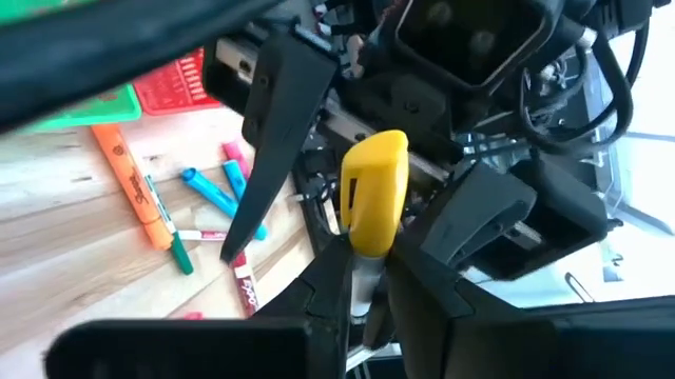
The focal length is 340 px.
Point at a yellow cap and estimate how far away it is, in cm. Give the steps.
Pixel: (374, 195)
Opposite edges: (341, 194), (404, 194)
Apparent span = 404 - 341 = 63 px
Actual span ≈ 1.6 cm
Distance = focal length * actual span / apparent span = 340 * 1.6 / 63 = 8.6 cm
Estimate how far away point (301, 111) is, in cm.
12.3
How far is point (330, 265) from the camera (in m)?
0.08
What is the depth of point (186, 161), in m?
0.38
